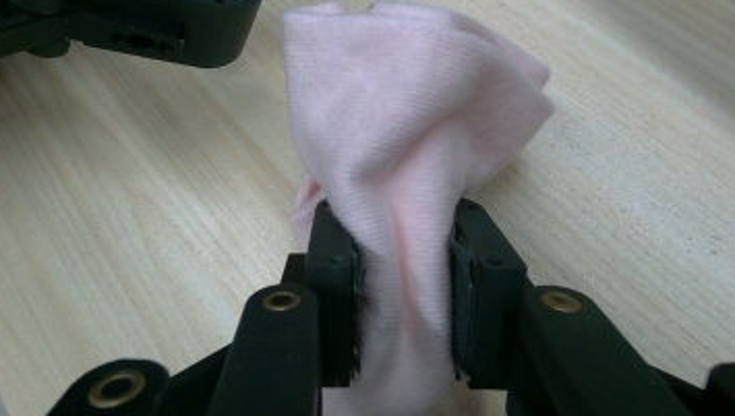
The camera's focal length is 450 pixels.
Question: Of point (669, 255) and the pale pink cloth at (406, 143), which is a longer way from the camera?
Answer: point (669, 255)

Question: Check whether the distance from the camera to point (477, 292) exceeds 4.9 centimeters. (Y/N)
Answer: Y

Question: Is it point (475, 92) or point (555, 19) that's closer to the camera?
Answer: point (475, 92)

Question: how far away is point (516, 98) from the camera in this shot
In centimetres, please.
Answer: 8.3 centimeters

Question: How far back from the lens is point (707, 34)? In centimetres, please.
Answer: 11.6 centimeters

